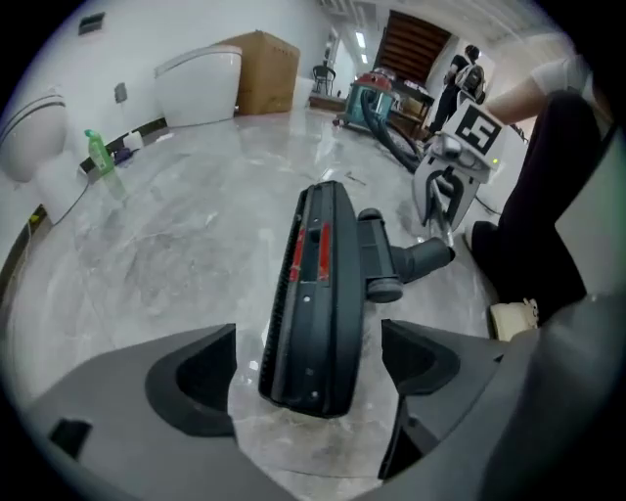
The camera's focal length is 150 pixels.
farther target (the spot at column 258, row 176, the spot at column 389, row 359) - the spot at column 258, row 176
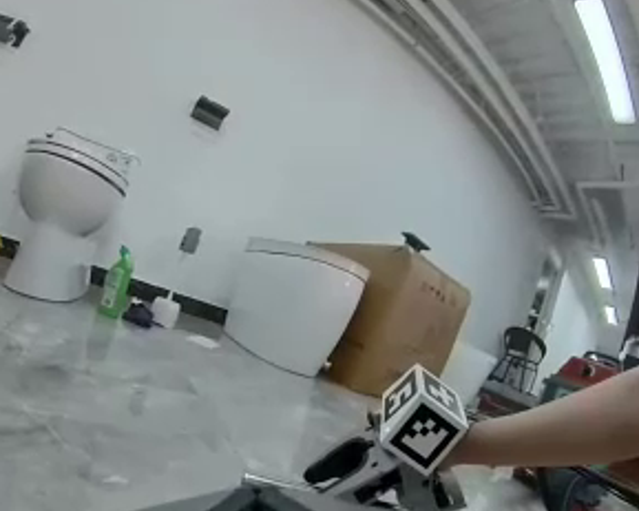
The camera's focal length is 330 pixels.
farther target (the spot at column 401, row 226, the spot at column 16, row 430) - the spot at column 401, row 226
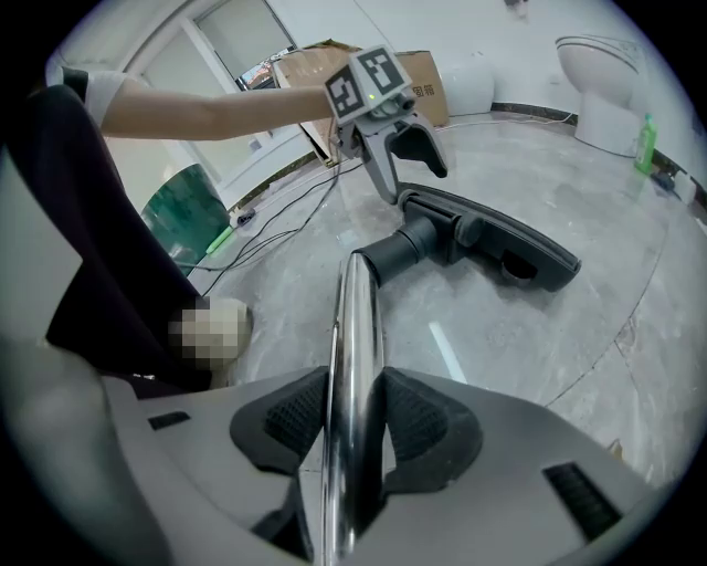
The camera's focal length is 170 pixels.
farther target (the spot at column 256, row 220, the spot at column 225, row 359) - the spot at column 256, row 220
